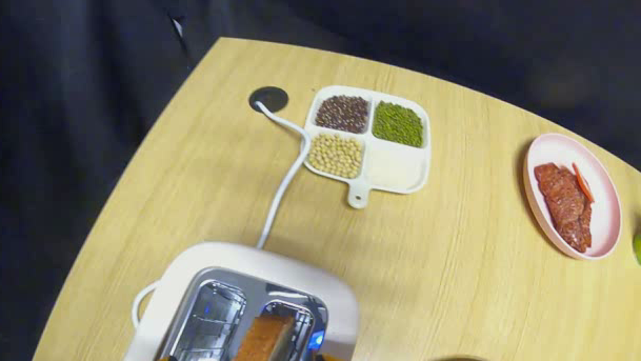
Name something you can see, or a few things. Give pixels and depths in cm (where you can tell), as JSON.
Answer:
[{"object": "toaster", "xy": [238, 325]}, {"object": "pink plate", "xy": [601, 194]}, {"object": "dark round port", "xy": [266, 98], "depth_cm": 48.3}, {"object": "table", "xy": [459, 274], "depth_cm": 36.1}]

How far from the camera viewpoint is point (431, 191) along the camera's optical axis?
415 mm

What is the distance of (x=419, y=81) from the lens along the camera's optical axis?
52.6 cm

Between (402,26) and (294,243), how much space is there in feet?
1.606

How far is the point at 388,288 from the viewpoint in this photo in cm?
34.7

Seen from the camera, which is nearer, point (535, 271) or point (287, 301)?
point (287, 301)

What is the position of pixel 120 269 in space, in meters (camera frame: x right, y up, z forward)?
(-0.228, -0.115, 0.336)

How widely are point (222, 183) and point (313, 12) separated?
0.475 m

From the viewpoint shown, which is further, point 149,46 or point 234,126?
point 149,46

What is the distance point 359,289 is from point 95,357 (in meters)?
0.311

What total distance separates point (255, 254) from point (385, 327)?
20.8 centimetres

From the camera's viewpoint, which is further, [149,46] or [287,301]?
[149,46]

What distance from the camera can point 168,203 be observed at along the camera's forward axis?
38.8cm

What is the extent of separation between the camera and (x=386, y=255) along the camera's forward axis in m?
0.368

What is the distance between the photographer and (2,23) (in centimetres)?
36.3

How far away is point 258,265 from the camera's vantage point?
0.192m

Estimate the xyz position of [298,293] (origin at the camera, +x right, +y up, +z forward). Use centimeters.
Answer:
(-1.1, -7.2, 18.4)

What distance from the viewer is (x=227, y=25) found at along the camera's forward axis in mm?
766
